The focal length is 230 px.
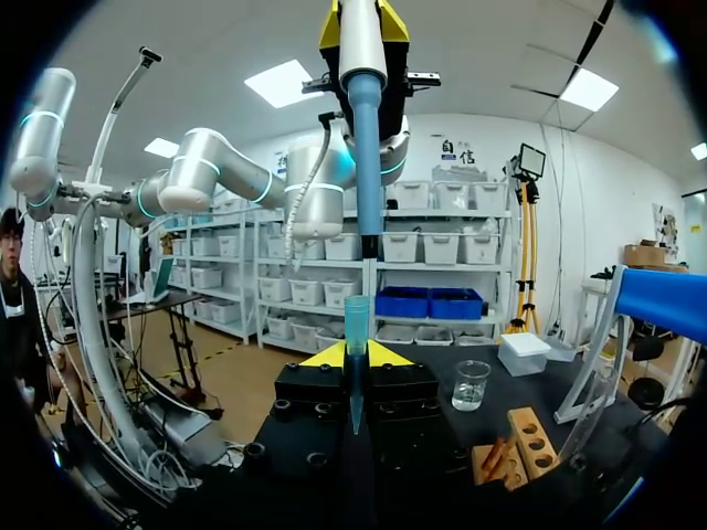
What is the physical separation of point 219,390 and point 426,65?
122.99 inches

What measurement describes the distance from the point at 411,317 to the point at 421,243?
59.4cm

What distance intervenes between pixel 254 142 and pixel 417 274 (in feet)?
9.470

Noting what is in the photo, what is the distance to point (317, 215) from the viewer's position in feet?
1.160

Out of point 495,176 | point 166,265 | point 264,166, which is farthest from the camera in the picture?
point 264,166

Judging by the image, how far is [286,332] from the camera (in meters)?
2.190

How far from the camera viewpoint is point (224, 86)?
1572 millimetres

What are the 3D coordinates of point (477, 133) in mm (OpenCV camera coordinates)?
(1318, -1381, 2056)

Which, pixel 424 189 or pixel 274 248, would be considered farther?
pixel 274 248

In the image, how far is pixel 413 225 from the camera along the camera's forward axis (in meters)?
2.170

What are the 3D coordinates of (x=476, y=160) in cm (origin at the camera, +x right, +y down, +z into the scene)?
(124.8, -102.9, 207.7)

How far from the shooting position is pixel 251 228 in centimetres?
251.2

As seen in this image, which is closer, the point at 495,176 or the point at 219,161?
the point at 219,161

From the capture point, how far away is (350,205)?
2.036 meters

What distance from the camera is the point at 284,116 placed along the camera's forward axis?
7.689 feet

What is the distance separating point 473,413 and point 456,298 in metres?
1.789

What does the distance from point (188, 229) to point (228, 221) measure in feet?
2.827

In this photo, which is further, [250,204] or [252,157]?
[252,157]

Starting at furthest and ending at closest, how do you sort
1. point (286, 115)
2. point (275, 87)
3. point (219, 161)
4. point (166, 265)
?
point (286, 115)
point (275, 87)
point (166, 265)
point (219, 161)

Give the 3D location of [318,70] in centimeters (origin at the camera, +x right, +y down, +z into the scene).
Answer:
(-35.5, -168.9, 156.6)

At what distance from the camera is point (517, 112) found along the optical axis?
175.8cm

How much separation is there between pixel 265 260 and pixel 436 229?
1.678m

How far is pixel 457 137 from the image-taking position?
212.5 centimetres
